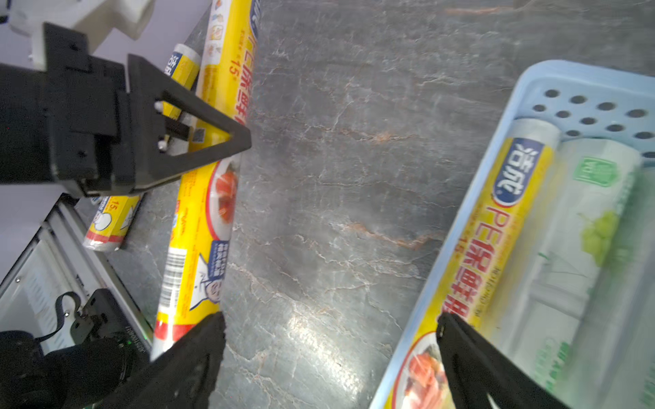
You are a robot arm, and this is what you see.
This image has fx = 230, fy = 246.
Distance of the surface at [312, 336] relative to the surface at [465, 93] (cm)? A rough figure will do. 29 centimeters
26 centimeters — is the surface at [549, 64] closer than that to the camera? yes
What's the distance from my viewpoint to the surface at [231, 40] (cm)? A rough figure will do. 17 centimeters
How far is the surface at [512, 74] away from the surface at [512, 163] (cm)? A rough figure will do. 12 centimeters
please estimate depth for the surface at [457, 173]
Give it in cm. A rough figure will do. 23 centimeters
